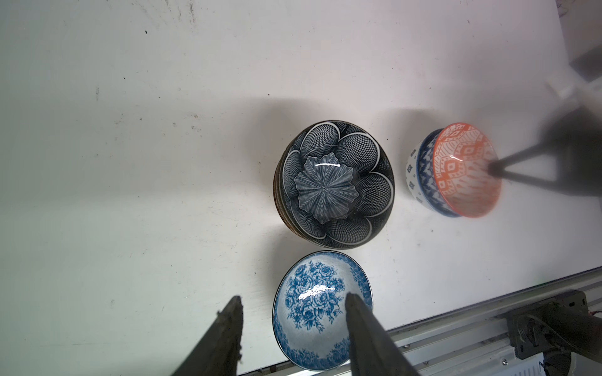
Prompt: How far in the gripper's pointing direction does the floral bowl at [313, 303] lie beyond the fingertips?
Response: I'd say 0.119 metres.

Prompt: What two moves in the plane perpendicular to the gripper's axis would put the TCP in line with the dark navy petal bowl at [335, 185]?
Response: It's 0.043 metres to the right and 0.021 metres down in the gripper's frame.

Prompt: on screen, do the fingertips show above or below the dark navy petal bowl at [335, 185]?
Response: In the 2D image, the fingertips are below the dark navy petal bowl at [335, 185].

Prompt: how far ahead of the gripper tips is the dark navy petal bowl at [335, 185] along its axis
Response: 0.153 metres in the pointing direction.

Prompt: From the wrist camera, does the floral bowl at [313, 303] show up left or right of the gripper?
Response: That's right.

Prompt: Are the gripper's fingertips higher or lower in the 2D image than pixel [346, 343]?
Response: The gripper's fingertips are higher in the 2D image.

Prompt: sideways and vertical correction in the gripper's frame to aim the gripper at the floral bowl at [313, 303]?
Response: To center the floral bowl at [313, 303] on the tool axis, the gripper moves 0.021 metres to the right and 0.167 metres down.

